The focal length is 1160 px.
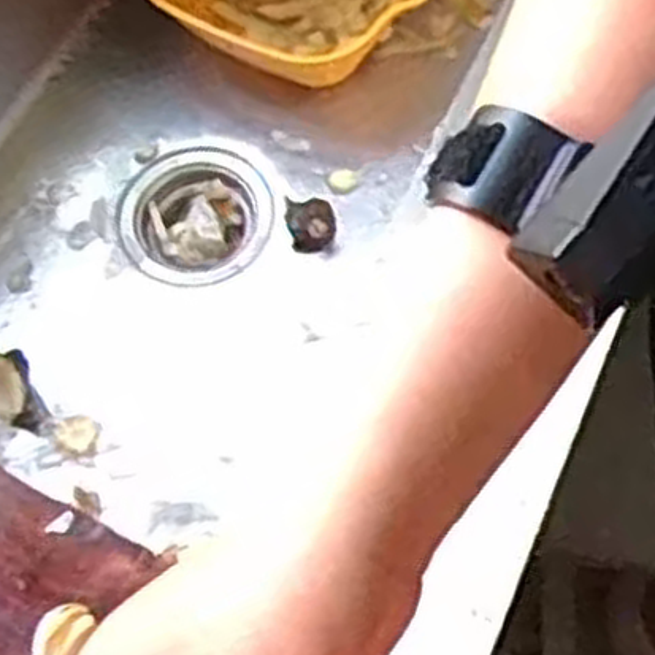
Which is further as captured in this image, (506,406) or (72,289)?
(72,289)

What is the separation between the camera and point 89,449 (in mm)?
756

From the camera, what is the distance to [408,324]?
31.72 inches

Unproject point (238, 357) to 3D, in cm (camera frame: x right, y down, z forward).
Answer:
(-5.9, 1.9, 78.6)

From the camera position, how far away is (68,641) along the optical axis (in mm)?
474

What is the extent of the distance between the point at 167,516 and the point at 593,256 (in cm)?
49.0

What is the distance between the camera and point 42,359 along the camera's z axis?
2.563 ft

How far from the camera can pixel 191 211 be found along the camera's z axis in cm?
85.5

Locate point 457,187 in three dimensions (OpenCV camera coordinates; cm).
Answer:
(4.0, -4.3, 35.1)

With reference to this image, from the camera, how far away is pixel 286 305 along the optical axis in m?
0.804

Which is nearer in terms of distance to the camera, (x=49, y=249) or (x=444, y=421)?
(x=444, y=421)

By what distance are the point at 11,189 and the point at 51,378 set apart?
14.8 centimetres

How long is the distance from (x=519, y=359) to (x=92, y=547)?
0.769 feet

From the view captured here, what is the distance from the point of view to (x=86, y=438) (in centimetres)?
76.0

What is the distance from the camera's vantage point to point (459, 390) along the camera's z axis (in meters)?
0.338

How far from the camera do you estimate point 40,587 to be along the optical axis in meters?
0.498

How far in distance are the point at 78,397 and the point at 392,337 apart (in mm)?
212

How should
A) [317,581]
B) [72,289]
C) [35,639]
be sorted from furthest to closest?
[72,289]
[35,639]
[317,581]

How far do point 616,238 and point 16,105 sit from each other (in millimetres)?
632

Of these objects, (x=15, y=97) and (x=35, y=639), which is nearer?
(x=35, y=639)

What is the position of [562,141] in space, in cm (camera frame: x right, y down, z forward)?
(7.0, -5.6, 34.3)

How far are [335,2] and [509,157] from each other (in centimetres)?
56.4

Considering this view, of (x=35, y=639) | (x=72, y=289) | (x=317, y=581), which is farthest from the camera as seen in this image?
(x=72, y=289)
